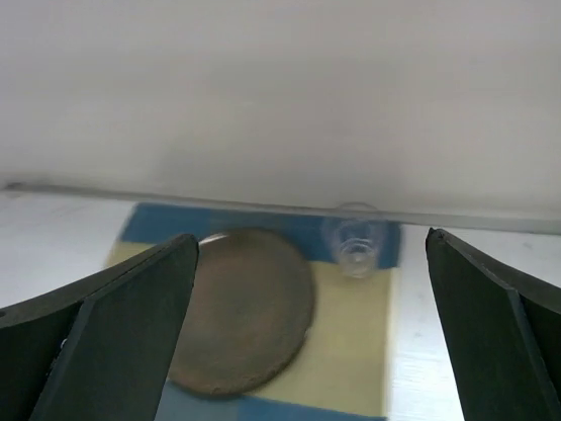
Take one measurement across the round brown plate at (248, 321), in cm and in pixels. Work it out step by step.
Actual span ≈ 23.0 cm
Edges: (229, 394), (268, 231)
Apparent span = √((268 - 229)² + (394 - 231)²) = 168 px
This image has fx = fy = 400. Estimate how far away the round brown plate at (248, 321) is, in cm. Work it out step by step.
Depth = focal length · actual span / apparent span = 400 · 23.0 / 168 = 54.8 cm
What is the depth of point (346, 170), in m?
0.584
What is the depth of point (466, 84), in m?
0.433
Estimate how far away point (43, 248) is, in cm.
67.9
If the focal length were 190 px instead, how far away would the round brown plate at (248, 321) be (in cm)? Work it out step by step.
Depth = focal length · actual span / apparent span = 190 · 23.0 / 168 = 26.0 cm
